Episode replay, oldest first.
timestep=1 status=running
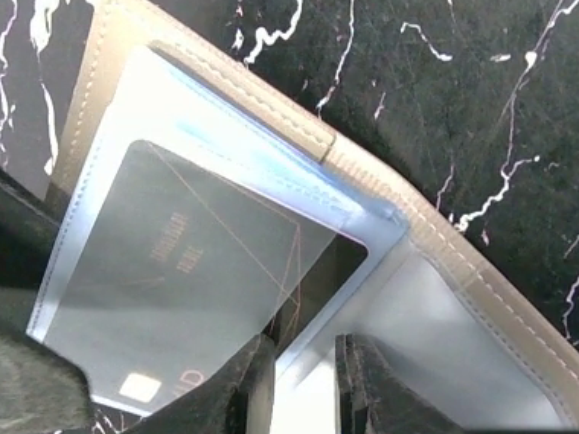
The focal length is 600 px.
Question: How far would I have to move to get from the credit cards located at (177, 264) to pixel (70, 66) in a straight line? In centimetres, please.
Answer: 9.7 centimetres

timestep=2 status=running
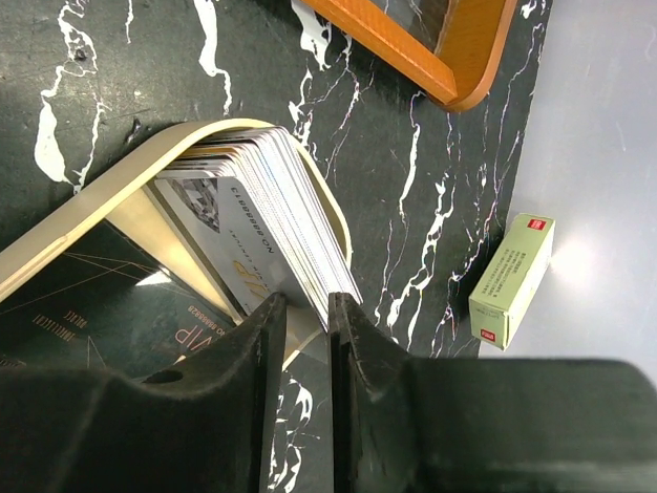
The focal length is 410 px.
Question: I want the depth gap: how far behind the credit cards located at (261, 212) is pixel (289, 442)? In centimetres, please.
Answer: 12.7 centimetres

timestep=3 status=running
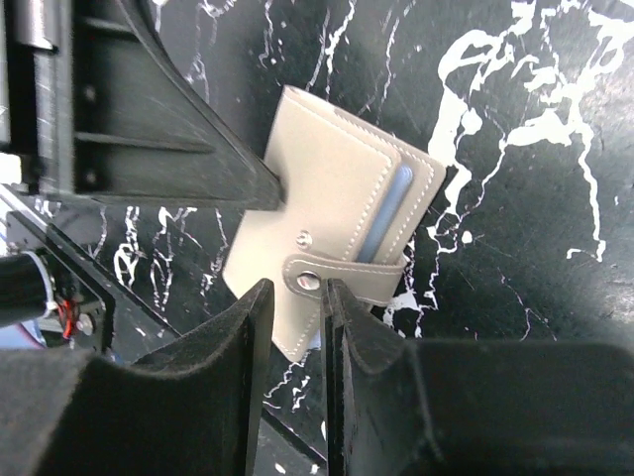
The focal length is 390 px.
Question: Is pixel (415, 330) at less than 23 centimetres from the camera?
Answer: yes

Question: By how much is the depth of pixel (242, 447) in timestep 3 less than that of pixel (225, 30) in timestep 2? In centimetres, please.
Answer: 9.1 centimetres

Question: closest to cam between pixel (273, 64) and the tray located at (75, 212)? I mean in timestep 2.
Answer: the tray located at (75, 212)

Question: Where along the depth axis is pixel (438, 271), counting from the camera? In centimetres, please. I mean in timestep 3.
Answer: 15.9 centimetres

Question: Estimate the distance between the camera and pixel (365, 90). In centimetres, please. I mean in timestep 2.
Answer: 23.1 centimetres

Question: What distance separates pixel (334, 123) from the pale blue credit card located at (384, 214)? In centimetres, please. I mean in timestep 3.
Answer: 4.2 centimetres

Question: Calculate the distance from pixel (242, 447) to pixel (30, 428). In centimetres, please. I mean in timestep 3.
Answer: 6.1 centimetres

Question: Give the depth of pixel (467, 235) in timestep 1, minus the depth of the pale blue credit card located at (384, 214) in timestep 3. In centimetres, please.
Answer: -2.3 centimetres

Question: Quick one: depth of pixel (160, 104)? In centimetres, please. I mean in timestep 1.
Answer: 12.3 centimetres

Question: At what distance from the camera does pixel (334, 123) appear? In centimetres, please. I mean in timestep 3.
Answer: 15.5 centimetres

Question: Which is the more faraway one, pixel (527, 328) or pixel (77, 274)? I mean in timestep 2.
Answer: pixel (527, 328)

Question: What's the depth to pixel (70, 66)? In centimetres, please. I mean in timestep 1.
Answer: 20.5 centimetres

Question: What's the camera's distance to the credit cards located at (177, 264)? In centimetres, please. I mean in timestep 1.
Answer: 14.2 centimetres

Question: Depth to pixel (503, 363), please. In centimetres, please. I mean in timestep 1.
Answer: 12.3 centimetres

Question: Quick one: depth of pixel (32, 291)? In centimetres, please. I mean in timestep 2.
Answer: 13.9 centimetres

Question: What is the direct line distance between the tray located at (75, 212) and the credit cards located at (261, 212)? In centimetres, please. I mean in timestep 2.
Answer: 5.7 centimetres

